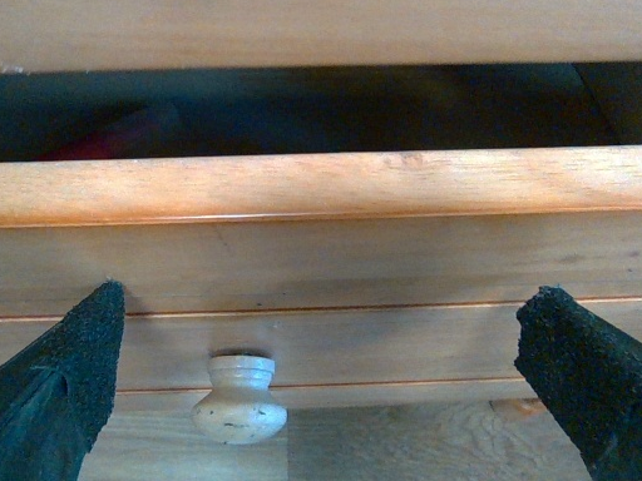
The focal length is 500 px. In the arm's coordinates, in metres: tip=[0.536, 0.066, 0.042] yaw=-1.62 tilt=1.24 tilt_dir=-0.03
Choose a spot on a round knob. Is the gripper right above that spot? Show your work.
Round knob: pixel (241, 398)
Where the gripper would land: (317, 298)
Offset right in the image ≈ -0.019 m
Offset up in the image ≈ -0.008 m
Image right, in the arm's axes = (cos(yaw), sin(yaw)) = (cos(-1.62), sin(-1.62)) = (-0.049, -0.999)
Image up, in the arm's axes = (-sin(yaw), cos(yaw)) = (0.999, -0.049)
Move = offset right × image right + offset up × image up = -0.019 × (-0.049, -0.999) + (-0.008) × (0.999, -0.049) = (-0.007, 0.019) m
New position = tip + move = (0.536, 0.066) + (-0.007, 0.019) = (0.529, 0.085) m
Distance to move = √((-0.007)² + 0.019²) = 0.02025 m
Lined up (within 0.02 m)? 0.02025 ≥ 0.02, so no
